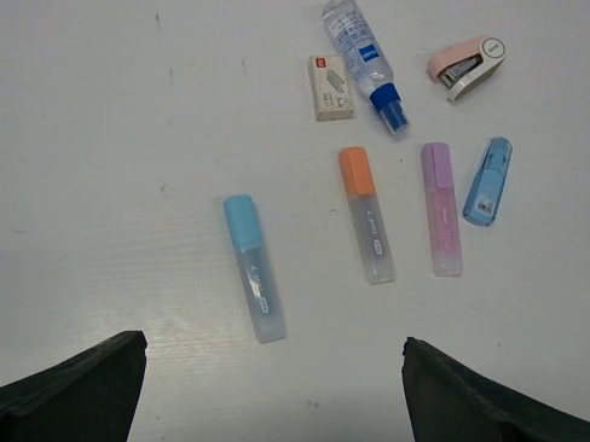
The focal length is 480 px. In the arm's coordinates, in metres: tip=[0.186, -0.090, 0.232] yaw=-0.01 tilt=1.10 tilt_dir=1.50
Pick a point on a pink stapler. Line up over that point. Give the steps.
Pink stapler: at (466, 64)
Spot straight below the gripper: (245, 375)
Error right in the image ~ 0.185 m
Error up in the image ~ 0.274 m
Image right, in the arm's axes = (cos(yaw), sin(yaw)) = (cos(-0.01), sin(-0.01)) = (1.000, -0.010)
Image up, in the arm's axes = (-sin(yaw), cos(yaw)) = (0.010, 1.000)
Move = error right * image right + error up * image up = 0.185 * (1.000, -0.010) + 0.274 * (0.010, 1.000) = (0.188, 0.272) m
New position = tip + move = (0.186, -0.090) + (0.188, 0.272) = (0.374, 0.182) m
Distance to move = sqrt(0.188**2 + 0.272**2) = 0.331 m
Lined up before moving (within 0.02 m)? 0.331 >= 0.02, so no
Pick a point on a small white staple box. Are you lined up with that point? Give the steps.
Small white staple box: at (331, 94)
Spot straight below the gripper: (245, 375)
Error right in the image ~ 0.065 m
Error up in the image ~ 0.236 m
Image right, in the arm's axes = (cos(yaw), sin(yaw)) = (cos(-0.01), sin(-0.01)) = (1.000, -0.010)
Image up, in the arm's axes = (-sin(yaw), cos(yaw)) = (0.010, 1.000)
Move = error right * image right + error up * image up = 0.065 * (1.000, -0.010) + 0.236 * (0.010, 1.000) = (0.067, 0.235) m
New position = tip + move = (0.186, -0.090) + (0.067, 0.235) = (0.253, 0.145) m
Distance to move = sqrt(0.067**2 + 0.235**2) = 0.244 m
Lined up (within 0.02 m)? 0.244 >= 0.02, so no
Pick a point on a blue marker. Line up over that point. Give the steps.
Blue marker: at (256, 275)
Spot straight below the gripper: (245, 375)
Error right in the image ~ 0.005 m
Error up in the image ~ 0.076 m
Image right, in the arm's axes = (cos(yaw), sin(yaw)) = (cos(-0.01), sin(-0.01)) = (1.000, -0.010)
Image up, in the arm's axes = (-sin(yaw), cos(yaw)) = (0.010, 1.000)
Move = error right * image right + error up * image up = 0.005 * (1.000, -0.010) + 0.076 * (0.010, 1.000) = (0.006, 0.076) m
New position = tip + move = (0.186, -0.090) + (0.006, 0.076) = (0.192, -0.014) m
Distance to move = sqrt(0.006**2 + 0.076**2) = 0.076 m
Lined up before moving (within 0.02 m)? 0.076 >= 0.02, so no
